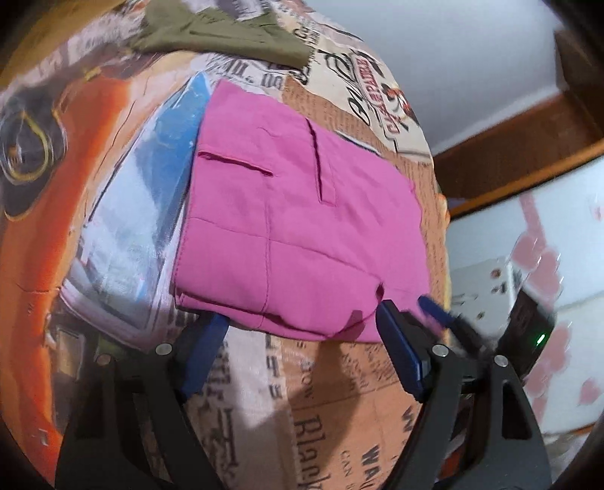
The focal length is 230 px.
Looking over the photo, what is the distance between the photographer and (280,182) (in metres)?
0.145

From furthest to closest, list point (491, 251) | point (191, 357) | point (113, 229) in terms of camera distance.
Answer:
point (491, 251)
point (113, 229)
point (191, 357)

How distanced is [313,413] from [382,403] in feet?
0.190

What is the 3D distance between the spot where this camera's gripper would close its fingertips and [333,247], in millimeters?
42

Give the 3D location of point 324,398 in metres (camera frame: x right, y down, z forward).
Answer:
(0.012, 0.086, 0.107)

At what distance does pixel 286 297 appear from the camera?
113 mm

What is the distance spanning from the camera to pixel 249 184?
12.9 cm

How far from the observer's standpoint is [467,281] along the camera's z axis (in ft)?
2.824

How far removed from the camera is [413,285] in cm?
23.2

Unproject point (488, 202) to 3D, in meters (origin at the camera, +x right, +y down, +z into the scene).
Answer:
(1.104, -0.239, 1.044)

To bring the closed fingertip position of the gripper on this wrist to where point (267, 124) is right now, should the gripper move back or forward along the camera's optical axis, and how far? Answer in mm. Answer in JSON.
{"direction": "forward", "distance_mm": 31}

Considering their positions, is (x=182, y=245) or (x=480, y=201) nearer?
(x=182, y=245)

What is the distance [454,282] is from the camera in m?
0.916

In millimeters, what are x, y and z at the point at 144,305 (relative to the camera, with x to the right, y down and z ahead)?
(-73, 29, 85)

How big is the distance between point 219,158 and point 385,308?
12.2 cm

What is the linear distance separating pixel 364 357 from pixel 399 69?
6.124ft

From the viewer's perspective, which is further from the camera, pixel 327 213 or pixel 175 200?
pixel 327 213

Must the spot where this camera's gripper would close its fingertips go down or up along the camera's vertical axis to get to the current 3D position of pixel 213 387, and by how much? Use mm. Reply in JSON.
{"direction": "down", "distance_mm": 31}

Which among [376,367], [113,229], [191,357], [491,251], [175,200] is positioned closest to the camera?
[191,357]

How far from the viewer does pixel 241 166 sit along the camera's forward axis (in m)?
0.131

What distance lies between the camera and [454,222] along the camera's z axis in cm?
126.9

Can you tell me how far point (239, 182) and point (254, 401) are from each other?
117mm

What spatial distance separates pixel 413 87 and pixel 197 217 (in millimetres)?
1993

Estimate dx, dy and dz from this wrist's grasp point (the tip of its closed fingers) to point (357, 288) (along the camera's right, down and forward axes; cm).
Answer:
(3.6, -0.5, 1.6)

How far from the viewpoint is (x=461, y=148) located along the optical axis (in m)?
1.767

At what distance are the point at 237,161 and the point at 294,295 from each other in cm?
8.4

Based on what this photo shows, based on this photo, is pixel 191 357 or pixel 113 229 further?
pixel 113 229
